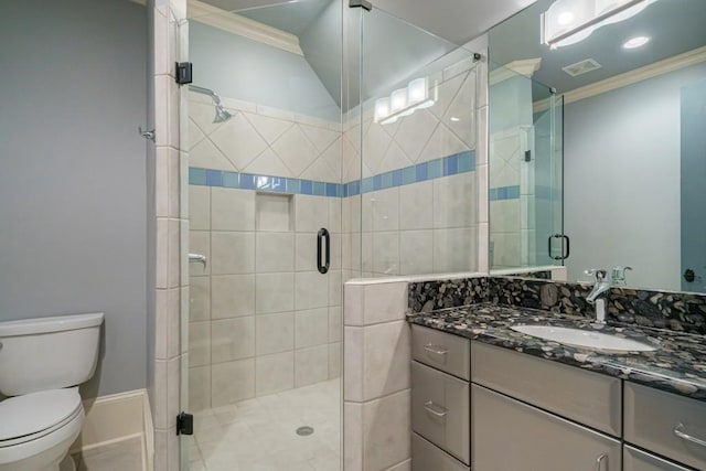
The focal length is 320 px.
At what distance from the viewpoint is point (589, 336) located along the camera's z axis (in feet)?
3.58

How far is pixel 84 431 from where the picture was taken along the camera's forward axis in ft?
5.92

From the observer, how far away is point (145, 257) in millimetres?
2006

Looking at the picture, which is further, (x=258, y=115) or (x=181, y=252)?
(x=258, y=115)

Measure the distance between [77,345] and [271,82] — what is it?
1946mm

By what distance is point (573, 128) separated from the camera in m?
1.33

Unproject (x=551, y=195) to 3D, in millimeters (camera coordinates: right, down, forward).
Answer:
(892, -179, 1435)

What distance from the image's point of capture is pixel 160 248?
4.52ft

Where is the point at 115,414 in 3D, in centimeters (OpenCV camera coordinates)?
(-141, 106, 189)

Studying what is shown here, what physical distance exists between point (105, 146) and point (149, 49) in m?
0.63

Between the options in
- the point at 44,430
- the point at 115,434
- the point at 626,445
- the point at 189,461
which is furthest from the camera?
the point at 115,434

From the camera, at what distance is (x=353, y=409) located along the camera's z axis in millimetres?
1217

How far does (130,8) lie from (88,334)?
1.97m

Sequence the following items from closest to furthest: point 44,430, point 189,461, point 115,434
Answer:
point 44,430 → point 189,461 → point 115,434

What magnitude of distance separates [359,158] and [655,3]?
4.12ft

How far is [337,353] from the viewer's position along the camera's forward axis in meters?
2.11

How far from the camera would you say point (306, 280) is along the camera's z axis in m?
2.28

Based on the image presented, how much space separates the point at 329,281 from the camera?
2.23 m

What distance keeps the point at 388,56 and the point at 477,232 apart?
3.48ft

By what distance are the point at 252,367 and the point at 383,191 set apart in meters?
1.47

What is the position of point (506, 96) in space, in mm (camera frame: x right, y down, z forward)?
(778, -703, 1610)

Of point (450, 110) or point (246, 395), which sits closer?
point (450, 110)

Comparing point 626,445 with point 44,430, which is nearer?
point 626,445
